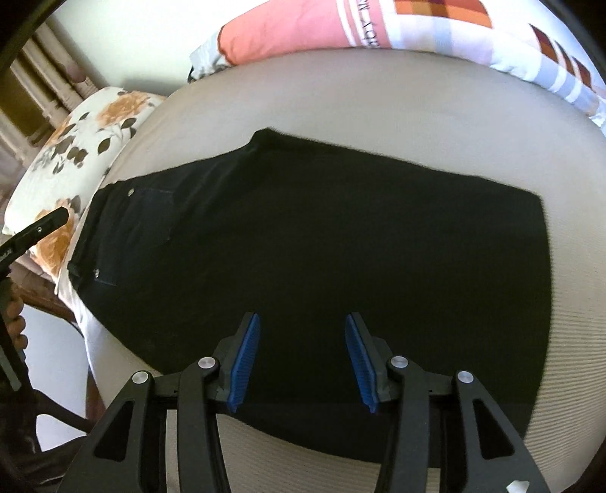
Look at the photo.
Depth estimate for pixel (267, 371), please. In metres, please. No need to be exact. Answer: 0.13 m
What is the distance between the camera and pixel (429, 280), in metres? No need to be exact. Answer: 0.13 m
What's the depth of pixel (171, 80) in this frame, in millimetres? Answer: 537 mm
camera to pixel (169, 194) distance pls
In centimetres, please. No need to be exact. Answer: 22 cm
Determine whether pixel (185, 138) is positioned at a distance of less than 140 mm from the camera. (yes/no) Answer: no
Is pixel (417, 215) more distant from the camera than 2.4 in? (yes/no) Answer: yes
